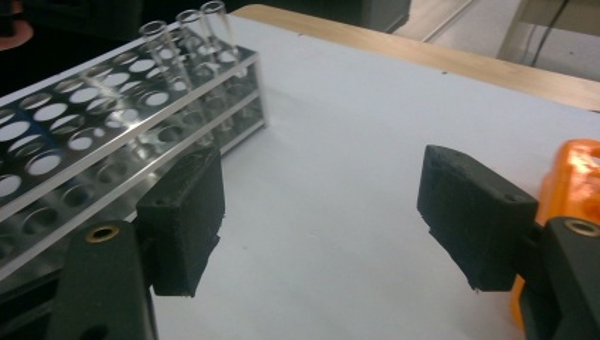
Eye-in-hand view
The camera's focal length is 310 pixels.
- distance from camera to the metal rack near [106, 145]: 18 cm
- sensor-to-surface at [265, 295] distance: 18 cm
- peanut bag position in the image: not in the image
